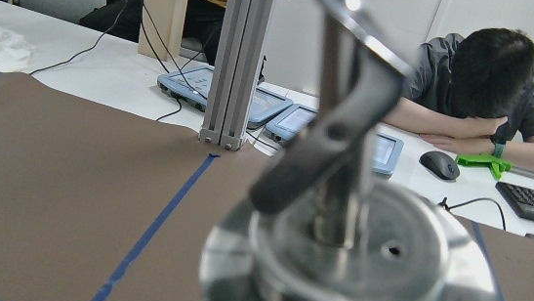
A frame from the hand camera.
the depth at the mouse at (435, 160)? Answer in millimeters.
1079
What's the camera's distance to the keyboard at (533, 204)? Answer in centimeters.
99.4
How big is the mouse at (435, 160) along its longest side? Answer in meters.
0.091
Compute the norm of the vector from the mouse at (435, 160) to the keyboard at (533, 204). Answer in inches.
8.9
